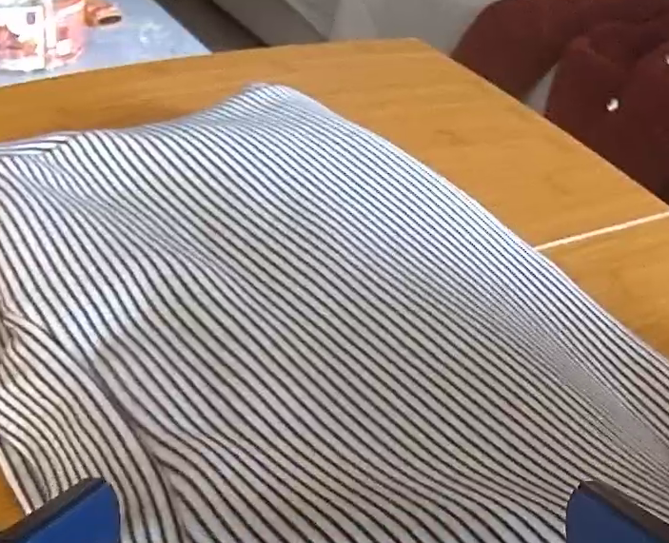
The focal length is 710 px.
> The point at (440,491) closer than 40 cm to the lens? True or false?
True
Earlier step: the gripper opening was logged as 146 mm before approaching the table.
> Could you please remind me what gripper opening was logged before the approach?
The logged gripper opening was 146 mm.
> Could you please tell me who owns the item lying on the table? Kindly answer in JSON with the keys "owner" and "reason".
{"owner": null, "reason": "The photo does not show who owns the item, so I am unable to tell."}
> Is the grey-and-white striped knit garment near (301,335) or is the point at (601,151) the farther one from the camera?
The point at (601,151)
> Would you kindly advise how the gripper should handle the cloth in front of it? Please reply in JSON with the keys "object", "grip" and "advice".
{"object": "striped cloth", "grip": "gentle pinch at an edge or corner", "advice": "Lift slowly and avoid pulling hard, so the soft fabric does not stretch or bunch up."}
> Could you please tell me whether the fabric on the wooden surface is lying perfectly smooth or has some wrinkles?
It has some wrinkles and ripples, most noticeably towards the left side.
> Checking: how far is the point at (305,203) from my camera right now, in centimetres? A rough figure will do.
27 cm
